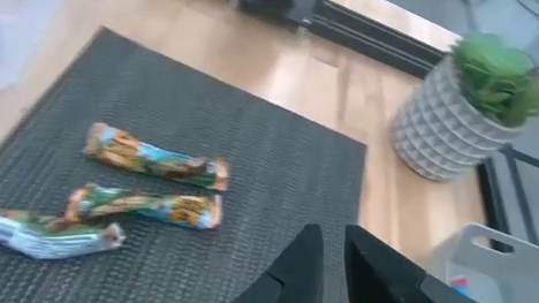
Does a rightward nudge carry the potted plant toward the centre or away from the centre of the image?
Away from the centre.

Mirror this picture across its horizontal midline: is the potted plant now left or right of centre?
Right.

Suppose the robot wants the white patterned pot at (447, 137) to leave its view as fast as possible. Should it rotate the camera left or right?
Left.

